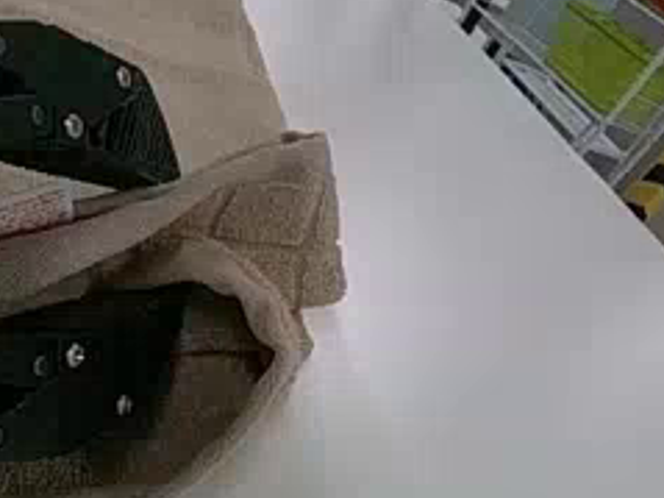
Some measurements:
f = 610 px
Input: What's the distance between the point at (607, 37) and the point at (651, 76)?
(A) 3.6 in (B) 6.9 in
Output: (B) 6.9 in
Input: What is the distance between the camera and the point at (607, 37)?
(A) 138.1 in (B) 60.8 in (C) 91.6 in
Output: (B) 60.8 in
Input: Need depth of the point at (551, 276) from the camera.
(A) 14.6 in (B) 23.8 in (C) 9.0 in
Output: (A) 14.6 in
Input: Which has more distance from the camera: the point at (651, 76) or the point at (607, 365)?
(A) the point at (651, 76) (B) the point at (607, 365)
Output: (A) the point at (651, 76)
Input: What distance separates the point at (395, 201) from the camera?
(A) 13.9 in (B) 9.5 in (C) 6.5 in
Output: (A) 13.9 in
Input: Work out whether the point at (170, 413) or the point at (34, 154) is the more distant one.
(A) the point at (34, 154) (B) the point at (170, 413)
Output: (B) the point at (170, 413)
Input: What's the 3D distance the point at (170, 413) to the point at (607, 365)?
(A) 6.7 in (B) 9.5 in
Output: (B) 9.5 in
